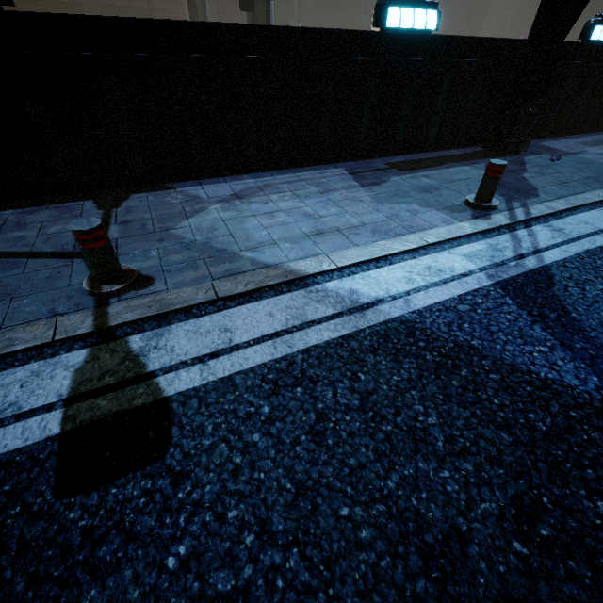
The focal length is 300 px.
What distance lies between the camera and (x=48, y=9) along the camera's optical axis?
38.6 meters

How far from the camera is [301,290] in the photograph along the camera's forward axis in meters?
2.89

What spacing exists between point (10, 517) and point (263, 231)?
313 cm

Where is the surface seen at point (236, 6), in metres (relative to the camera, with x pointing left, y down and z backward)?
(9.14, -41.82, -42.69)

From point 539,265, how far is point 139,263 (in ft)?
14.0

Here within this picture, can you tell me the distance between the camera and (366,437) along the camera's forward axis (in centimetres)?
178

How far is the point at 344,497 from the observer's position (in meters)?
1.54

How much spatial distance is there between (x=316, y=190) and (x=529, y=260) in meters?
3.05

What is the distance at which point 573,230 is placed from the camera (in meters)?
3.96

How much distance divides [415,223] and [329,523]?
3579mm

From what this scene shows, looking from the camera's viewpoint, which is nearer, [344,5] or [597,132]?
[597,132]

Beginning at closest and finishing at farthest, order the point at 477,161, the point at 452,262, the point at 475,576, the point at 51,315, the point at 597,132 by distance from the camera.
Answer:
the point at 475,576
the point at 51,315
the point at 452,262
the point at 477,161
the point at 597,132

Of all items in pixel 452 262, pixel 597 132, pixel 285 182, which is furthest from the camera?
pixel 597 132

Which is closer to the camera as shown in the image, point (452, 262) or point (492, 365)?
point (492, 365)

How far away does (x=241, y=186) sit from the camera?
16.2 feet

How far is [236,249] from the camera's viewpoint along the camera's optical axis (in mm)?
3402

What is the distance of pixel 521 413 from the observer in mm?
1925

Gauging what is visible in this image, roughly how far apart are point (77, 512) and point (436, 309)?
109 inches

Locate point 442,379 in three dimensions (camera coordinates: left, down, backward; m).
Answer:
(-0.99, 0.54, -2.11)

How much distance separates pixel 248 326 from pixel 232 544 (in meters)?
1.42

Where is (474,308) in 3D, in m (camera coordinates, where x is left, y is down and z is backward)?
(-1.55, 0.06, -2.70)

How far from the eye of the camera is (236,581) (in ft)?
4.23
